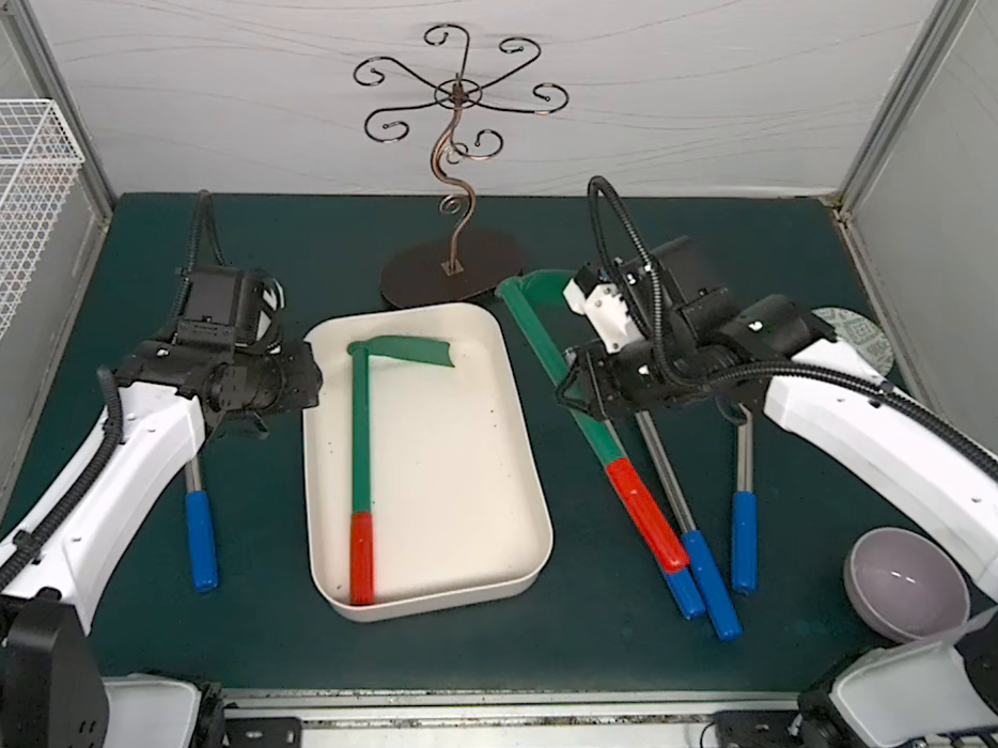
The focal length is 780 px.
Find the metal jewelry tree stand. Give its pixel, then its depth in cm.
(455, 91), 90.9 cm
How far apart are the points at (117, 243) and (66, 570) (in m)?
0.85
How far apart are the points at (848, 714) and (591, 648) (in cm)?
25.7
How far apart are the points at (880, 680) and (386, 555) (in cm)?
49.1
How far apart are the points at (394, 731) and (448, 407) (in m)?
0.37
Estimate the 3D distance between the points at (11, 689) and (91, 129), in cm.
91.4
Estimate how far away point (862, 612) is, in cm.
79.8
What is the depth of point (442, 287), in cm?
113.2
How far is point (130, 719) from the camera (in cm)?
54.8
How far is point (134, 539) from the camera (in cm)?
51.9
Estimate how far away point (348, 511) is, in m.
0.91
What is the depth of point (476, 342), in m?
1.05
